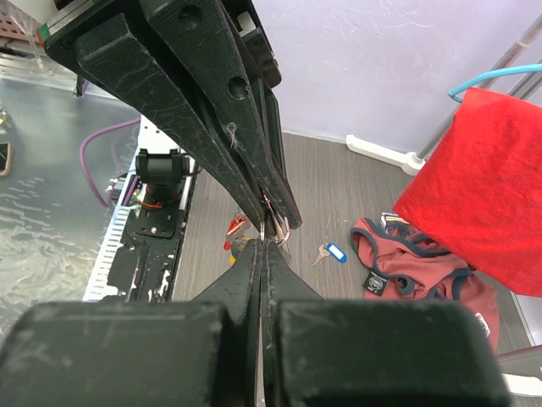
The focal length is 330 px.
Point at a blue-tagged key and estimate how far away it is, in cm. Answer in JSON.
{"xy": [334, 249], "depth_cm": 67.7}
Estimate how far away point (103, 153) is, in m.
0.70
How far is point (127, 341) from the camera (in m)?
0.03
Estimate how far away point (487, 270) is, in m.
0.54
